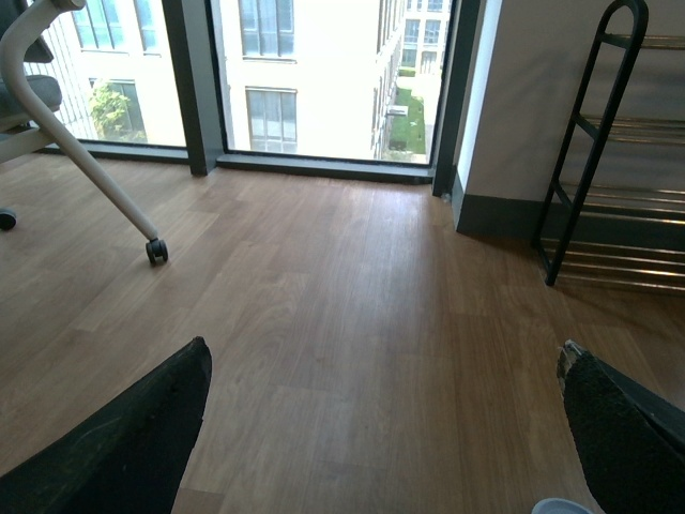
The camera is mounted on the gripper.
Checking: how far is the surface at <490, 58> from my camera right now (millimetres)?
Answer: Looks like 981 mm.
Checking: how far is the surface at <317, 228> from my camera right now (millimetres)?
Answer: Looks like 1203 mm.
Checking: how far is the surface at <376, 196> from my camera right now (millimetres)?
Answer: Looks like 1415 mm.
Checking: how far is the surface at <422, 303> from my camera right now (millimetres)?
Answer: Looks like 901 mm.
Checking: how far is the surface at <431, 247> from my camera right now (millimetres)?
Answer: Looks like 1117 mm.
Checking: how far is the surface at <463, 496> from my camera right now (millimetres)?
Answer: Looks like 558 mm.
